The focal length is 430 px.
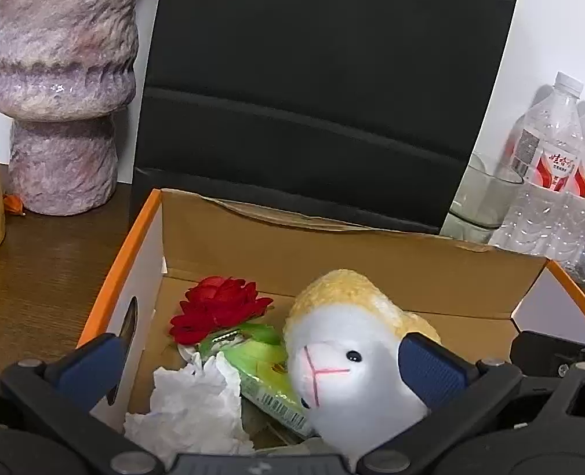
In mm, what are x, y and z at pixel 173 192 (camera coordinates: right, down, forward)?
(-79, -30, 277)

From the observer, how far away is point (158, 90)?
289 millimetres

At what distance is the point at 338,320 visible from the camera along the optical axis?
0.610ft

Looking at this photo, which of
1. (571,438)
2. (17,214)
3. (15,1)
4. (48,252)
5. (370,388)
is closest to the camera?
(571,438)

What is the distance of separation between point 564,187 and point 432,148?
8.24 inches

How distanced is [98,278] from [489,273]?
303 mm

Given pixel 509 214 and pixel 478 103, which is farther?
pixel 509 214

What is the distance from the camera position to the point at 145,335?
252 mm

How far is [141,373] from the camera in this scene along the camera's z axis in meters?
0.231

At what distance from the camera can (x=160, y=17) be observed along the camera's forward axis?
0.863 ft

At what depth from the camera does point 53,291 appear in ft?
0.882

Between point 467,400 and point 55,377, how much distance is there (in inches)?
3.69

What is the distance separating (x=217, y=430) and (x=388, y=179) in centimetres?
23.0

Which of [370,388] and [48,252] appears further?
[48,252]

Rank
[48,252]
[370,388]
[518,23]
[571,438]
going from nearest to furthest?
[571,438] → [370,388] → [48,252] → [518,23]

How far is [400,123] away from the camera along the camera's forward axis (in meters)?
0.306

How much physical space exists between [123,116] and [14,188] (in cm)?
12.7

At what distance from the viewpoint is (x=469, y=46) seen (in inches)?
10.74

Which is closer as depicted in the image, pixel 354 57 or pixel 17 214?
pixel 354 57

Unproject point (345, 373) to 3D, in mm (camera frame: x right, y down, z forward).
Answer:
(20, 51, 155)

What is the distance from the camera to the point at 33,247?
11.88 inches

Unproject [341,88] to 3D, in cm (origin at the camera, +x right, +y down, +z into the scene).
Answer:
(3.6, -10.7, 29.7)

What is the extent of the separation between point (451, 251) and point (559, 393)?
24.5cm
